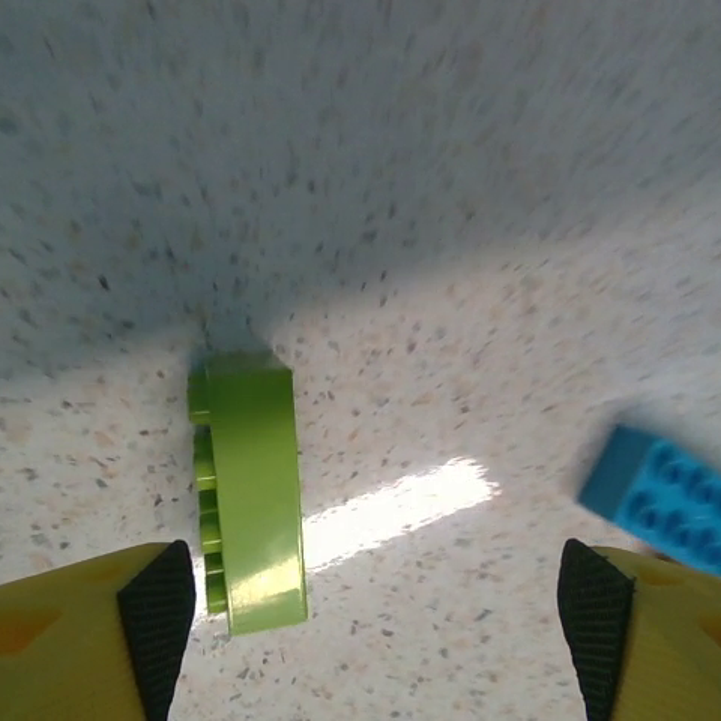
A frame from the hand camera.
Which direction, right or left as seen in the image, should the blue lego @ (x=648, y=487) be nudged to get it closer to the green lego @ (x=241, y=394)?

left

If the robot clears objects from left to right in the image, which does it pick first, the green lego @ (x=241, y=394) or the blue lego @ (x=648, y=487)?

the green lego

